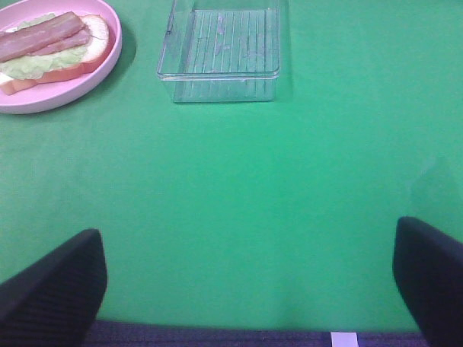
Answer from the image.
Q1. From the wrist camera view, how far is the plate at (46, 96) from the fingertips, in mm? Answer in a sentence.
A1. The distance separating the plate from the fingertips is 420 millimetres.

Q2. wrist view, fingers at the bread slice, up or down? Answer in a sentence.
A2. For the fingers to point right at the bread slice, the wrist-cam view says move up.

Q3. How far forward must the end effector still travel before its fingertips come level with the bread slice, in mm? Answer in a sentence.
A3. Looking down the gripper's axis, the fingertips are behind the bread slice by 387 millimetres.

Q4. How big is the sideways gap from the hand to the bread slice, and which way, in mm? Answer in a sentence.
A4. The TCP must translate sideways to align with the bread slice, by 172 millimetres to the left.

